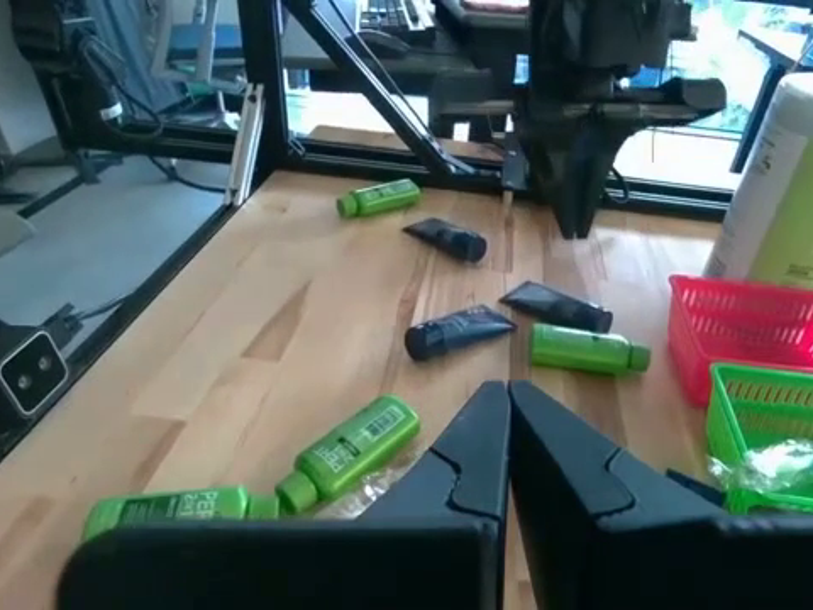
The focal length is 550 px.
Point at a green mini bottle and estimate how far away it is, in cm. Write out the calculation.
Location: (385, 197)
Endpoints: (337, 208), (418, 190)
Size in the image = √((418 − 337)² + (208 − 190)²) = 83 px
Physical size ≈ 10.1 cm
Distance = focal length × physical size / size in the image = 550 × 10.1 / 83 = 66.9 cm
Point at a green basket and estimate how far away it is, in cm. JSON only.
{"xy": [773, 405], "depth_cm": 39.5}
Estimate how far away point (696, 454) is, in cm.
39.1
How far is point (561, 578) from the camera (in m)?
0.069
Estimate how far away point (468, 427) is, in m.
0.081
